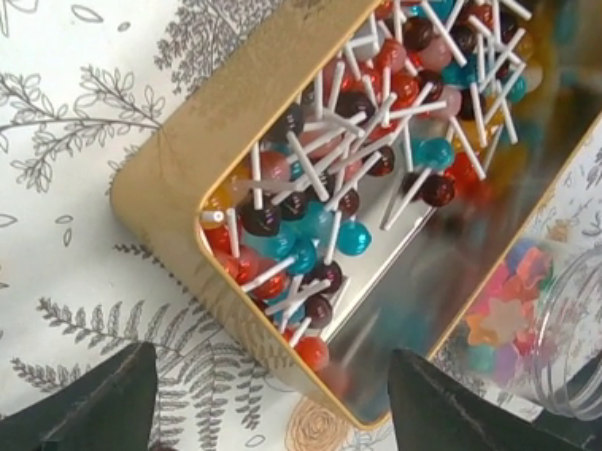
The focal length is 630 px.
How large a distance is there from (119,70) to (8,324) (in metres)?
0.082

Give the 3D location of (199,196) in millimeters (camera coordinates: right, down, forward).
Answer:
(-25, -7, 153)

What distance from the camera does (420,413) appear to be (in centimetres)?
11.6

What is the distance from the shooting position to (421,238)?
10.95 inches

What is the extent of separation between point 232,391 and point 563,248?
173 millimetres

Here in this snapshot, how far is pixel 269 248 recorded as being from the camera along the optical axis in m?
0.215

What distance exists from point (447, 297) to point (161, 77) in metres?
0.134

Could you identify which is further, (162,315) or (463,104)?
(463,104)

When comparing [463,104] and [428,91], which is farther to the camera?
[463,104]

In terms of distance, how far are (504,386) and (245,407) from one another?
0.141 m

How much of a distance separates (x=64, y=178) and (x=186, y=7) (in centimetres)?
6.5

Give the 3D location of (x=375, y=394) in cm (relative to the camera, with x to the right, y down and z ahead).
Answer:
(2.8, 6.2, 22.7)

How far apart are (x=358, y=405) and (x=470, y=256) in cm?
7.8

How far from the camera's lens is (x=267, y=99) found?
17.0 centimetres

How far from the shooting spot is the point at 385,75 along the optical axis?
23.3 centimetres

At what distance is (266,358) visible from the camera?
21.9 centimetres

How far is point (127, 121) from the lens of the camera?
19.0cm

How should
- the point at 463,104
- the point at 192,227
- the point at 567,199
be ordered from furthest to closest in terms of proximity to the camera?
the point at 567,199 → the point at 463,104 → the point at 192,227

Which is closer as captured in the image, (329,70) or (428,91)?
(329,70)

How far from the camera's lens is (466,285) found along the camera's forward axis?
244mm

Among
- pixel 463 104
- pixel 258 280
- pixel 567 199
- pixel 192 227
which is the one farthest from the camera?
pixel 567 199

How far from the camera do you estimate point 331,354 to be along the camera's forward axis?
0.835ft

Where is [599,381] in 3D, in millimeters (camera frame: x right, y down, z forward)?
(147, 77, 304)
